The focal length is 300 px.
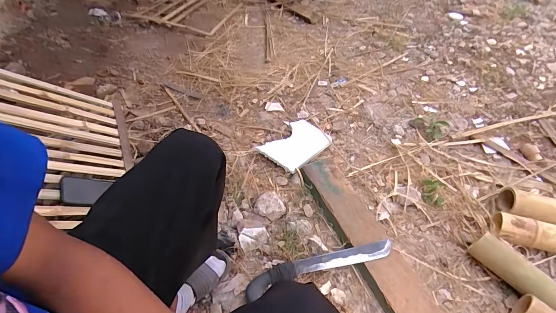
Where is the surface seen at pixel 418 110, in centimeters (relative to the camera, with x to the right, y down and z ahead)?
(61.5, -20.2, 133.0)

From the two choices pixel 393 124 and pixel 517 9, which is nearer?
pixel 393 124

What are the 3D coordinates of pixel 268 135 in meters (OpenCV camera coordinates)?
(-0.038, -0.081, 1.179)

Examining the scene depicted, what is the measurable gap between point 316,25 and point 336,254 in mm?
1609

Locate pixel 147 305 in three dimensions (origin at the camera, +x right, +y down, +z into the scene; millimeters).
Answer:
(-133, 151, 308)

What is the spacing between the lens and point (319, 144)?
108.3 centimetres

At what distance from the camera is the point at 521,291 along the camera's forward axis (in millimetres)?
783

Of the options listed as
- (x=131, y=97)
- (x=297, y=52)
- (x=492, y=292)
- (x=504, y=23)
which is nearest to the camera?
(x=492, y=292)

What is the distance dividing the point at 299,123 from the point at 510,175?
29.81 inches

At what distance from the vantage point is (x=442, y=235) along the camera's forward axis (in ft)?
3.020

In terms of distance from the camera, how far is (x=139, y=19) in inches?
75.78

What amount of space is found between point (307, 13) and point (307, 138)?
1377 millimetres

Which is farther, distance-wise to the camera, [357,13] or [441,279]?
[357,13]

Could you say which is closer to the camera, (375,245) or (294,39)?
(375,245)

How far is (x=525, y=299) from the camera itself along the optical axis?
0.753 meters

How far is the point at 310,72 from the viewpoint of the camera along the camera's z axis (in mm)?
1486

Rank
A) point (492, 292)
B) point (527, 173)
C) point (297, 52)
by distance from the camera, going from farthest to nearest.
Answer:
point (297, 52) → point (527, 173) → point (492, 292)

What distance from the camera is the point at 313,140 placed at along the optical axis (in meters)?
1.095

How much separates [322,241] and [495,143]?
82.9 centimetres

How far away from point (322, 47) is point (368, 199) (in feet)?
3.443

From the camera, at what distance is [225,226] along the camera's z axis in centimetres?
88.4

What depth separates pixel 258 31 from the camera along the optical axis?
75.08 inches

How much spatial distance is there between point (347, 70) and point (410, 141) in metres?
0.529
